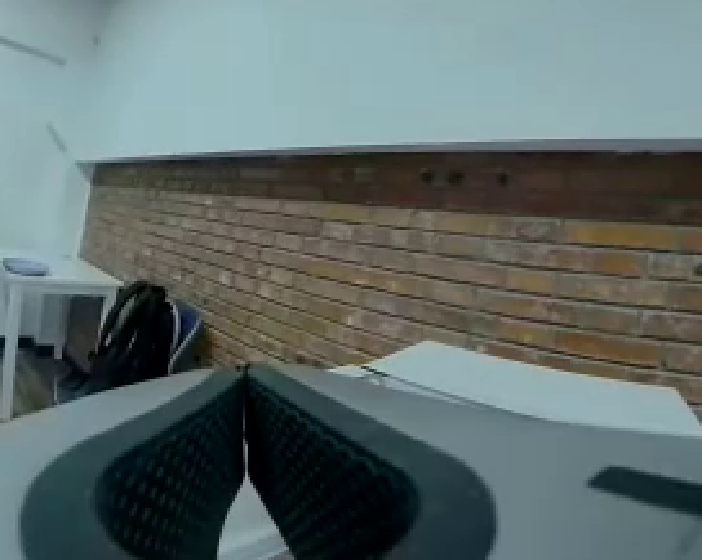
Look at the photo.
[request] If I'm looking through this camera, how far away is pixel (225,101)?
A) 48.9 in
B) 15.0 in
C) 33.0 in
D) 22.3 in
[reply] A
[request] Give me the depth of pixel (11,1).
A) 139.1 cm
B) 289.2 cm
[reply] A
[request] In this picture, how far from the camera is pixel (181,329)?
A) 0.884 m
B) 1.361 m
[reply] B
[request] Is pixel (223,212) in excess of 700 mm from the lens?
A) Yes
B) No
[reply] A
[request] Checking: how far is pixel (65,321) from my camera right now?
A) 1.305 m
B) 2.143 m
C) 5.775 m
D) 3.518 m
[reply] B
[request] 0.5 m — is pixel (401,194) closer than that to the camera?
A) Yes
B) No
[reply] B
